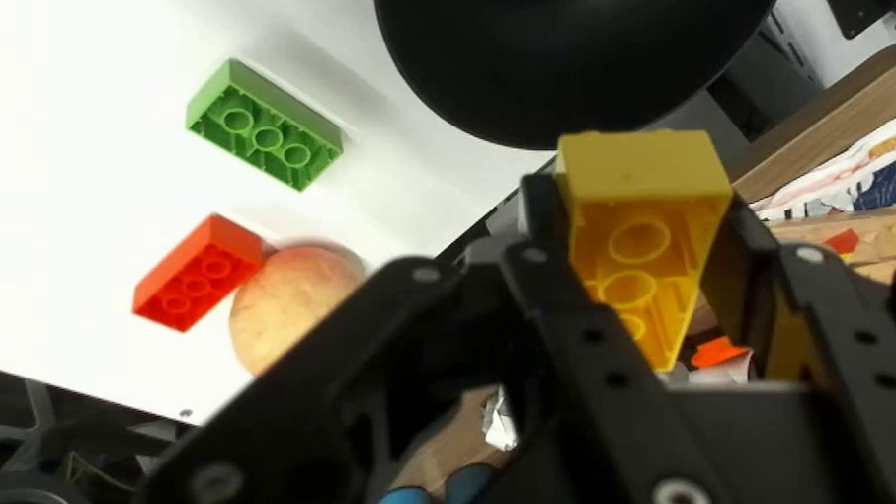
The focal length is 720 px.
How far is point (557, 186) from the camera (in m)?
0.157
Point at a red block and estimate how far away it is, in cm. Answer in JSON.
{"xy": [201, 273], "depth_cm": 37.5}
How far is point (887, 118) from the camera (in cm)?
60.1
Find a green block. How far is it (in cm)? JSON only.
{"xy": [266, 126], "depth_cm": 32.5}
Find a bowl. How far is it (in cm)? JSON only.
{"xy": [550, 42], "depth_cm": 34.5}
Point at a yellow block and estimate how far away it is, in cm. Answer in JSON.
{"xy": [650, 171], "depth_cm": 15.1}
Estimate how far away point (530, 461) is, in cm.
8.4
